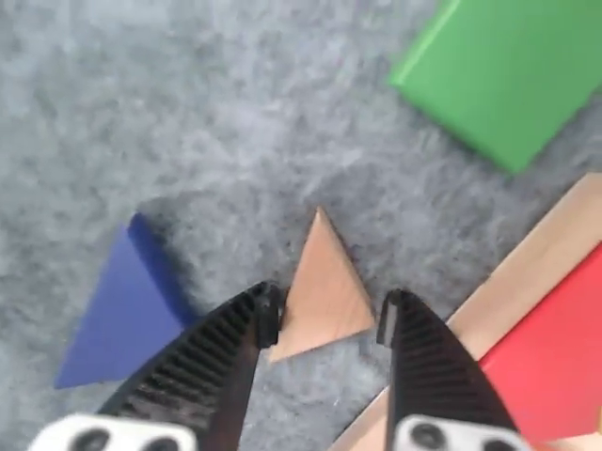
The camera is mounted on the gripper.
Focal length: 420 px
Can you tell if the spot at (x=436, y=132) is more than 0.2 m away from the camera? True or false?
False.
